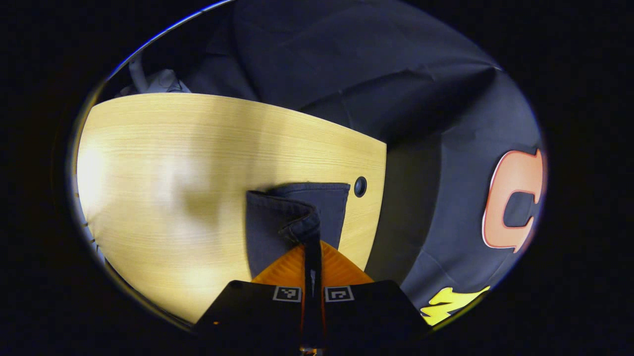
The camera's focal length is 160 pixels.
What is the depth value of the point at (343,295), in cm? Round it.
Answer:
6
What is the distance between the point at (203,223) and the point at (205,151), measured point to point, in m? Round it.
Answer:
0.11
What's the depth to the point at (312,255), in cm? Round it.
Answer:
12
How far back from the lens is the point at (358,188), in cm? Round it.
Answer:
39
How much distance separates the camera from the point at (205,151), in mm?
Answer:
166
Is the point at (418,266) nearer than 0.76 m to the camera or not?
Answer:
Yes
